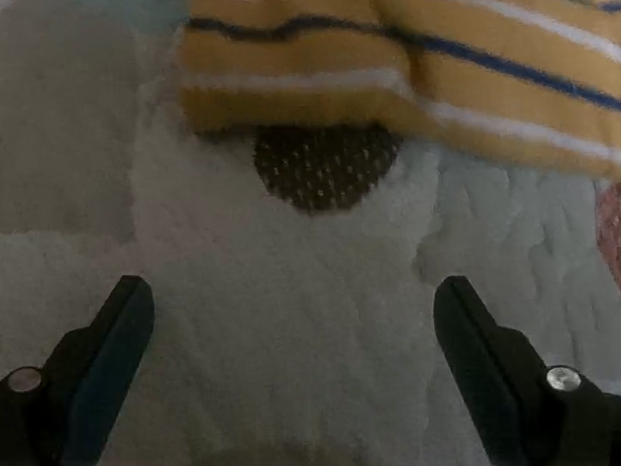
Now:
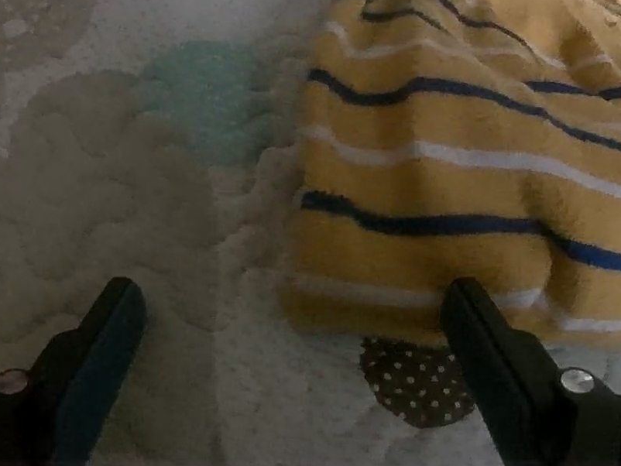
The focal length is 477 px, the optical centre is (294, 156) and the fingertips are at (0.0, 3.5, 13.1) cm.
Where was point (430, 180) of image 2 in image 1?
out of view
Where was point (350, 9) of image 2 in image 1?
out of view
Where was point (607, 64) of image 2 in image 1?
out of view
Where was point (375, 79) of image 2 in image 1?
out of view
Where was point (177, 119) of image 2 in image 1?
[111, 9]
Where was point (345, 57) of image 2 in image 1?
out of view
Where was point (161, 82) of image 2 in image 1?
out of view
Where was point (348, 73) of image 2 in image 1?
out of view
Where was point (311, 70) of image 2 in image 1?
out of view
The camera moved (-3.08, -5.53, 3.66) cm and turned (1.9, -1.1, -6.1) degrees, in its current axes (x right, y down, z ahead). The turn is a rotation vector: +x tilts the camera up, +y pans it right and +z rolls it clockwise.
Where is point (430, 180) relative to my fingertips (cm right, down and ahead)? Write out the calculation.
In image 1: out of view, so can't triangulate
Depth by eye ~ 12.5 cm
Right of the camera = (x - centre x) * depth / focal length = (430 - 294) * 12.5 / 477 = 3.6 cm
Down from the camera = (y - centre y) * depth / focal length = (180 - 156) * 12.5 / 477 = 0.6 cm
From the fingertips = (right, down, depth) - fingertips = (3.6, 0.6, 12.5) - (0.0, 3.5, 13.1) = (3.6, -2.9, -0.6) cm
Would the fingertips close on that exact spot? no
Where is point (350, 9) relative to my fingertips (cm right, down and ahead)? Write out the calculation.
In image 1: out of view, so can't triangulate
Depth by eye ~ 15.9 cm
Right of the camera ~ 1.9 cm
Down from the camera ~ -5.1 cm
From the fingertips = (right, down, depth) - fingertips = (1.9, -5.1, 15.9) - (0.0, 3.5, 13.1) = (1.9, -8.6, 2.8) cm
Would the fingertips close on that exact spot? no
